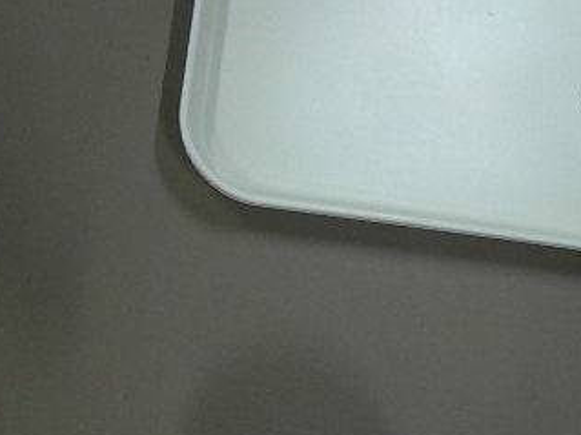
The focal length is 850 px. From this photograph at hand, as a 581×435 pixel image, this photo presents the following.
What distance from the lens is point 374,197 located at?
351 millimetres

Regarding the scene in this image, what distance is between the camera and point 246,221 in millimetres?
336

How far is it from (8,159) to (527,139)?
21.9 cm

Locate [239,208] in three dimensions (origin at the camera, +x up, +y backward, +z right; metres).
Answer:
(0.004, -0.337, -0.020)

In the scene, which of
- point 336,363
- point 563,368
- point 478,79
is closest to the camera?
point 336,363

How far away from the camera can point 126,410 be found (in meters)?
0.308

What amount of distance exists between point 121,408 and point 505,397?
152mm

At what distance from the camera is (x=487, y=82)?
1.250 feet

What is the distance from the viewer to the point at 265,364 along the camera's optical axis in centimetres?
32.4

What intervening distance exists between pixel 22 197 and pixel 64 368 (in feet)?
0.207

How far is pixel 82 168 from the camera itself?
1.066 feet

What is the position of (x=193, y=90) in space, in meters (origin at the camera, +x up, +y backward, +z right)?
(0.050, -0.337, -0.038)

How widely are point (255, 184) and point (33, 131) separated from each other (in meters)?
0.084

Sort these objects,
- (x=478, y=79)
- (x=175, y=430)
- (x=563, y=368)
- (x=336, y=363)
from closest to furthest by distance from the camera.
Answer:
(x=175, y=430), (x=336, y=363), (x=563, y=368), (x=478, y=79)

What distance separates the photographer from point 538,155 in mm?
379

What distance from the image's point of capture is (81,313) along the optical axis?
312mm

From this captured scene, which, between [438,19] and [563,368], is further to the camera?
[438,19]

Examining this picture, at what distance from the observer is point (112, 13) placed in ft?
1.126

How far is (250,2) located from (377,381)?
0.543 ft

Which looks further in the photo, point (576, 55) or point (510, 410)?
point (576, 55)

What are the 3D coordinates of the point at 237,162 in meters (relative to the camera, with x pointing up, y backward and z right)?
(0.022, -0.339, -0.021)

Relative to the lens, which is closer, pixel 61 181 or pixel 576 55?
pixel 61 181

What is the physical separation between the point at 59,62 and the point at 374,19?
13.5 cm
